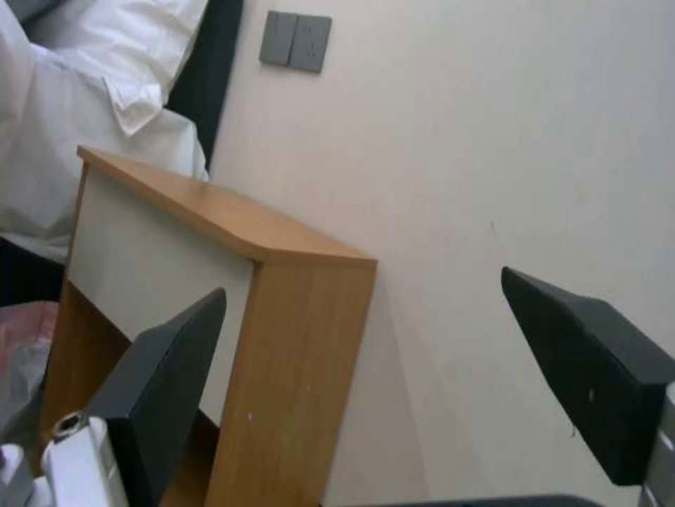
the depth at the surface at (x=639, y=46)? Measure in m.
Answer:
The depth at the surface at (x=639, y=46) is 0.467 m.
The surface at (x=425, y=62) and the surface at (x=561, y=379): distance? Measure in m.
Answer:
From the surface at (x=425, y=62) to the surface at (x=561, y=379) it is 0.597 m.
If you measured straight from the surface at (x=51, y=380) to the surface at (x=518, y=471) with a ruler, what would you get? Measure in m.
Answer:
As the crow flies, the surface at (x=51, y=380) to the surface at (x=518, y=471) is 0.758 m.
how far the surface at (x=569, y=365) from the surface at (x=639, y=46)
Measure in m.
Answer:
The surface at (x=569, y=365) and the surface at (x=639, y=46) sit about 0.568 m from each other.
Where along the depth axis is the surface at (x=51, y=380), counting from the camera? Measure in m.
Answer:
Relative to the camera, the surface at (x=51, y=380) sits at a depth of 0.559 m.
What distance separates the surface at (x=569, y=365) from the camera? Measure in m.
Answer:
In this image, the depth of the surface at (x=569, y=365) is roughly 0.092 m.
